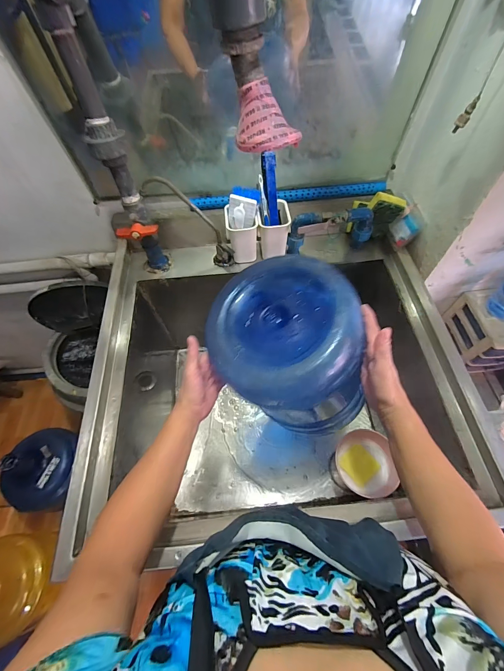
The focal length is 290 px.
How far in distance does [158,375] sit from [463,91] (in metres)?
1.06

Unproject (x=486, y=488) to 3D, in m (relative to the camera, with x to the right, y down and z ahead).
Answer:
(0.387, 0.251, 0.477)

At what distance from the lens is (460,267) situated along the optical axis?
2.136ft

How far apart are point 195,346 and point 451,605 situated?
390 millimetres

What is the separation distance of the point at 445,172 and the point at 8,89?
0.84 metres

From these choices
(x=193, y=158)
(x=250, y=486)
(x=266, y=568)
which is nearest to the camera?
(x=266, y=568)

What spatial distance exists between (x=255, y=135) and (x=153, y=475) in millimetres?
418

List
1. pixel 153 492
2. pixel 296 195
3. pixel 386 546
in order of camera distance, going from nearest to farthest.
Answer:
pixel 386 546 → pixel 153 492 → pixel 296 195

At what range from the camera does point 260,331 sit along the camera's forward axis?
1.514 ft

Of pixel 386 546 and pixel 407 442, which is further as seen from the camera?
pixel 407 442

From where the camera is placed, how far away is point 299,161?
0.68 m

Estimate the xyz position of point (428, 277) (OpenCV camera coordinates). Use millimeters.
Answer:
(429, -140, 700)

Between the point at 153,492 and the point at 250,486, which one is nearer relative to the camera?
the point at 153,492

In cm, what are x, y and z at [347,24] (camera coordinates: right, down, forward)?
(62.4, -202.4, 188.3)

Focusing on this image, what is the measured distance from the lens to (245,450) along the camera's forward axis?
89.4cm

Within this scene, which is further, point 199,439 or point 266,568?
point 199,439

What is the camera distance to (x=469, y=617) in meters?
0.22

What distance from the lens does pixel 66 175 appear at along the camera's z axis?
694mm

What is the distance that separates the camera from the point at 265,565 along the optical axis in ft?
0.84

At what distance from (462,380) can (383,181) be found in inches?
19.97

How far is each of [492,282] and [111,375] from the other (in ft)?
2.91

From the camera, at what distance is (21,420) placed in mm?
1526

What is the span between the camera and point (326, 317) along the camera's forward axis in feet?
1.39
